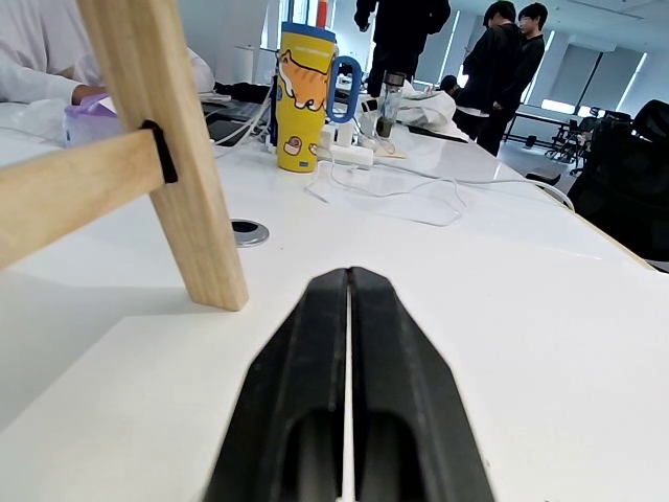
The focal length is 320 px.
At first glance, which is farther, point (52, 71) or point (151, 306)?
point (52, 71)

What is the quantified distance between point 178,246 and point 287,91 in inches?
15.79

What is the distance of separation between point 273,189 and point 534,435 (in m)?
0.41

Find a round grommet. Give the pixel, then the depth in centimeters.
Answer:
[248, 230], 33.3 centimeters

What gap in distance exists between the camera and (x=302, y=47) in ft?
1.52

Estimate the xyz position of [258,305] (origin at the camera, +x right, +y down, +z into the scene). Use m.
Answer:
(-0.060, 0.030, 0.235)

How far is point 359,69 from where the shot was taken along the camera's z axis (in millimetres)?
528

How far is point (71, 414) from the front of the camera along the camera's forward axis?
145mm

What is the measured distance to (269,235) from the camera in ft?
1.10

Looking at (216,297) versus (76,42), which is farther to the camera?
(76,42)

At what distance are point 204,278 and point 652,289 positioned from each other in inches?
19.68

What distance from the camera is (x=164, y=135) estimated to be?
147 millimetres

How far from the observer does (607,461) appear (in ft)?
0.56

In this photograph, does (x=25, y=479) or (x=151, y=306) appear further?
(x=151, y=306)

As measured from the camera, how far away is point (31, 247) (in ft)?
0.33

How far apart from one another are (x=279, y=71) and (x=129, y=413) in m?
0.51

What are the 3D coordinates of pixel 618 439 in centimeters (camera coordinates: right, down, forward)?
(16.4, 10.2, 18.4)

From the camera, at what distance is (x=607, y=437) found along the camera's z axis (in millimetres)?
184
